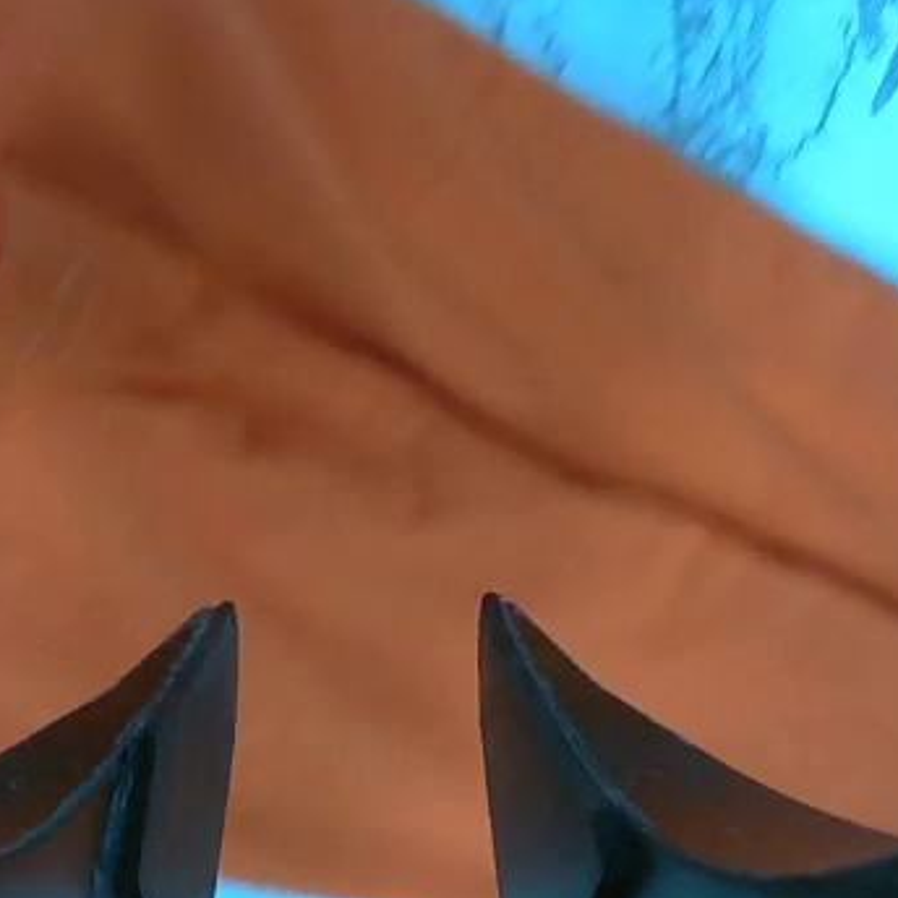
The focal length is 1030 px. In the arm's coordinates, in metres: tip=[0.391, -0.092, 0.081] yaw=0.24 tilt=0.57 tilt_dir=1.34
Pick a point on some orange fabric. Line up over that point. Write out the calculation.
Orange fabric: at (225, 283)
Going straight down, the gripper lands at: (268, 475)
Error right in the image ≈ -0.007 m
Error up in the image ≈ 0.039 m
Image right, in the arm's axes = (cos(yaw), sin(yaw)) = (cos(0.24), sin(0.24)) = (0.971, 0.238)
Image up, in the arm's axes = (-sin(yaw), cos(yaw)) = (-0.238, 0.971)
Move = error right × image right + error up × image up = -0.007 × (0.971, 0.238) + 0.039 × (-0.238, 0.971) = (-0.016, 0.036) m
Target = tip + move = (0.391, -0.092) + (-0.016, 0.036) = (0.375, -0.056) m
Length of the move = √((-0.016)² + 0.036²) = 0.039 m
Lined up already (within 0.02 m)? 0.039 ≥ 0.02, so no
